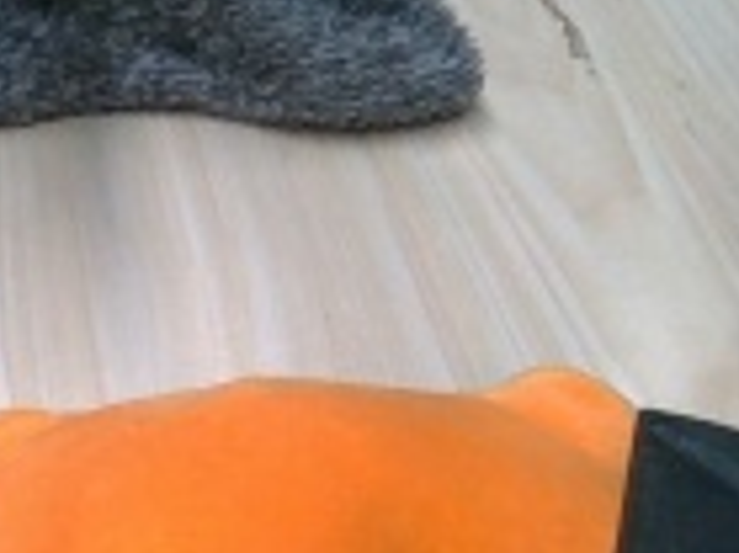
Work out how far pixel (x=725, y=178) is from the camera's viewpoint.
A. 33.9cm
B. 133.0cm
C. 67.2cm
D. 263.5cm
A. 33.9cm

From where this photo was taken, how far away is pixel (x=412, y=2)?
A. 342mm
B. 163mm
A. 342mm

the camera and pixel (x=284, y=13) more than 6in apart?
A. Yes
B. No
A. Yes

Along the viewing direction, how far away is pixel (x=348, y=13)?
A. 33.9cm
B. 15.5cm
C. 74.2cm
A. 33.9cm

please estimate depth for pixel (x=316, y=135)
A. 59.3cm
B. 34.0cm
B. 34.0cm

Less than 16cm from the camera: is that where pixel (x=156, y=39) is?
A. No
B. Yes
A. No

